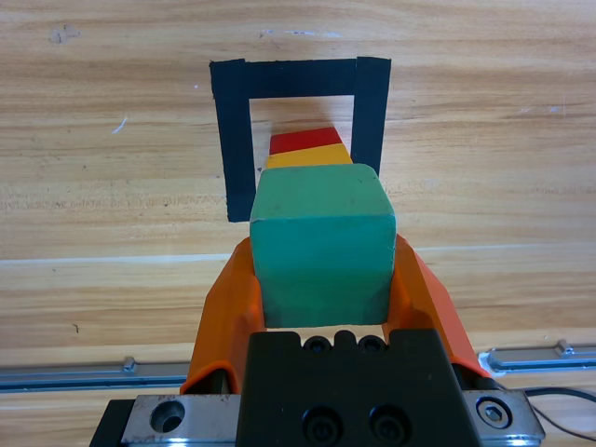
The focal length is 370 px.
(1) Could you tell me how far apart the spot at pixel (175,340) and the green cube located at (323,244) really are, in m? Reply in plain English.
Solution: The segment joining the spot at pixel (175,340) and the green cube located at (323,244) has a length of 0.251 metres.
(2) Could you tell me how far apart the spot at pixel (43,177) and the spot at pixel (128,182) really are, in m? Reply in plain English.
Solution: The segment joining the spot at pixel (43,177) and the spot at pixel (128,182) has a length of 0.055 metres.
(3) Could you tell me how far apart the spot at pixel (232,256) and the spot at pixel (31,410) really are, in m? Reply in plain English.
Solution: The segment joining the spot at pixel (232,256) and the spot at pixel (31,410) has a length of 0.370 metres.
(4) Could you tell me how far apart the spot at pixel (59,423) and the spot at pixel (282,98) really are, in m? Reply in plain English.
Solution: The segment joining the spot at pixel (59,423) and the spot at pixel (282,98) has a length of 0.389 metres.
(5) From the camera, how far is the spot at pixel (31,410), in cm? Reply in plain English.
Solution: The spot at pixel (31,410) has a depth from the camera of 35.3 centimetres.
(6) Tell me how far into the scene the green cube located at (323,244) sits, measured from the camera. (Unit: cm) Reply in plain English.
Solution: The camera sees the green cube located at (323,244) at a depth of 10.8 centimetres.
